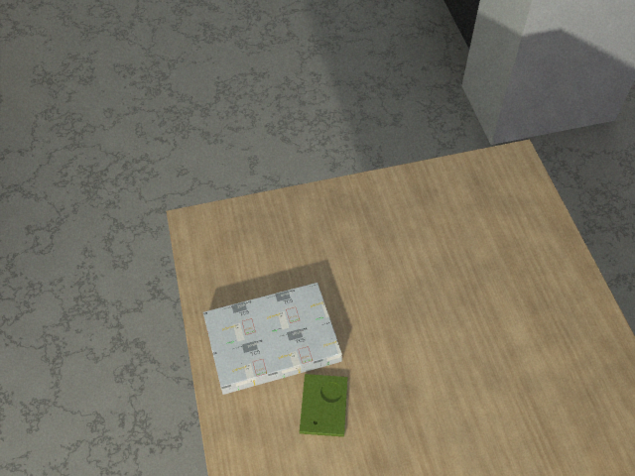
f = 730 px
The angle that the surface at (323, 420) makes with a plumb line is 90 degrees.
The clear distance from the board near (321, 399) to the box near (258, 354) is 0.6cm.
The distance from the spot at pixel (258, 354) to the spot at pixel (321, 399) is 11.1cm.
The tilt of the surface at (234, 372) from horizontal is 0 degrees.
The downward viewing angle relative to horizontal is 56 degrees.
